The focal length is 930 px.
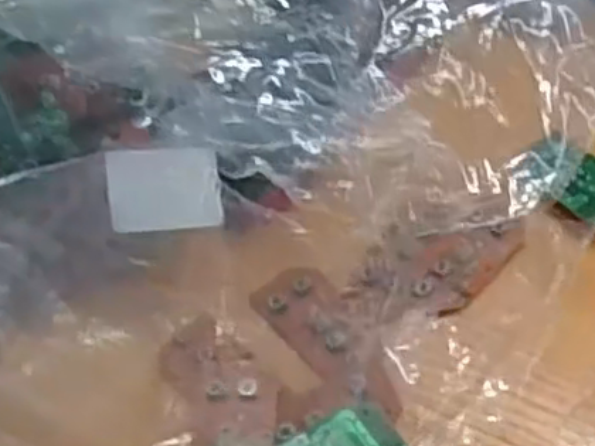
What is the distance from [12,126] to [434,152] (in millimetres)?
242

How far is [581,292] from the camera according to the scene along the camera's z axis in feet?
1.165

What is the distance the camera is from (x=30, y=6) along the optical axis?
39.1cm

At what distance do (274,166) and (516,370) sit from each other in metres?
0.121

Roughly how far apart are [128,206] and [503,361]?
15.1cm

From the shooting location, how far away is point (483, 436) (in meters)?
0.328

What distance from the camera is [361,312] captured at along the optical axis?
0.368m

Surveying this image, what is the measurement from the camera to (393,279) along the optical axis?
372mm

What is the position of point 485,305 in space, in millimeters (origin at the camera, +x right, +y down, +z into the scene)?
(74, 33, 361)

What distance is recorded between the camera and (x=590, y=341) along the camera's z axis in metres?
0.343

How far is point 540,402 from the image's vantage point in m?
0.333

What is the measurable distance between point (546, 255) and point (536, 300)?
0.021 metres

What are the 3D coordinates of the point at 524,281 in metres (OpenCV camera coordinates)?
(0.091, 0.023, 0.362)

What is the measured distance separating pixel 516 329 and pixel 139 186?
15.1 cm

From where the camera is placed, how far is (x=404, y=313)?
0.365m

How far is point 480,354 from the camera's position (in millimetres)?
348

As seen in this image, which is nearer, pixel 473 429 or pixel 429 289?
pixel 473 429

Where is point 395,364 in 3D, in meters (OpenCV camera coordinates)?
(0.037, 0.054, 0.352)

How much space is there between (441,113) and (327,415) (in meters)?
0.146
